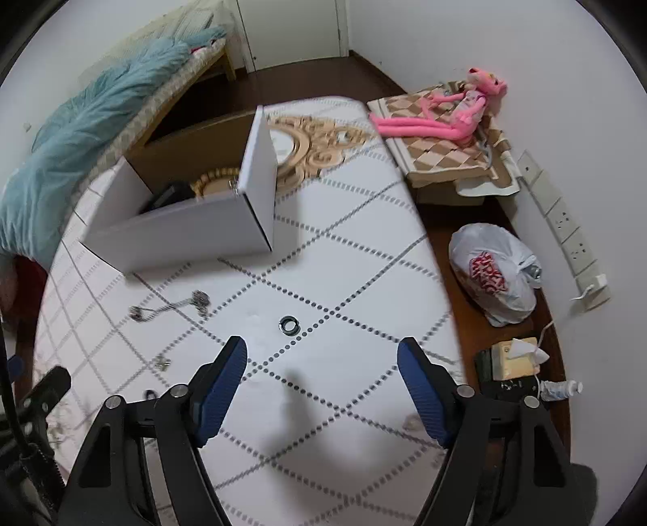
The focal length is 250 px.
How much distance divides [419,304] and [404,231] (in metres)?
0.06

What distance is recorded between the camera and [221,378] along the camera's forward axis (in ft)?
0.26

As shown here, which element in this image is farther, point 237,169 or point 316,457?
point 237,169

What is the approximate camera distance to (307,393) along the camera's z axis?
15.0 cm

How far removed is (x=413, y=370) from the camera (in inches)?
3.53

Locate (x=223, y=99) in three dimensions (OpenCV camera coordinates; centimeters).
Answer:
(-70.9, -126.4, 136.7)

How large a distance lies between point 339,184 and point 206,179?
14.9 centimetres

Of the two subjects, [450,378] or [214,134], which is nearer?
[450,378]

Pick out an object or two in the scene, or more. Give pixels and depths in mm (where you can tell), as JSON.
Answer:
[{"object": "bead bracelet", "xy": [212, 180]}, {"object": "gold emblem", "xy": [316, 152], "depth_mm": 253}, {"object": "thin chain", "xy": [170, 308]}, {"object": "dark band", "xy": [168, 196]}, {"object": "box", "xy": [190, 233], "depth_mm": 165}, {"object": "dark ring", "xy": [289, 325]}]

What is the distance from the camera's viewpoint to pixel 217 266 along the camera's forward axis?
0.20 meters

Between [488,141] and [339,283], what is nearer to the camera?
[339,283]

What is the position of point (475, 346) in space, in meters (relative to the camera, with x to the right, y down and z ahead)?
(0.402, 0.187, 0.543)

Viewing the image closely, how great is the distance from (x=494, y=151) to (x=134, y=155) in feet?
2.69

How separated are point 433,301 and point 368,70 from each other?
2.01 m

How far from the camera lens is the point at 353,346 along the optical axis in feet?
0.53

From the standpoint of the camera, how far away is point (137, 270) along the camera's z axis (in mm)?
206

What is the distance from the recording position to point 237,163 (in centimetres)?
24.1

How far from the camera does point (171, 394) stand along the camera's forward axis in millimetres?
66
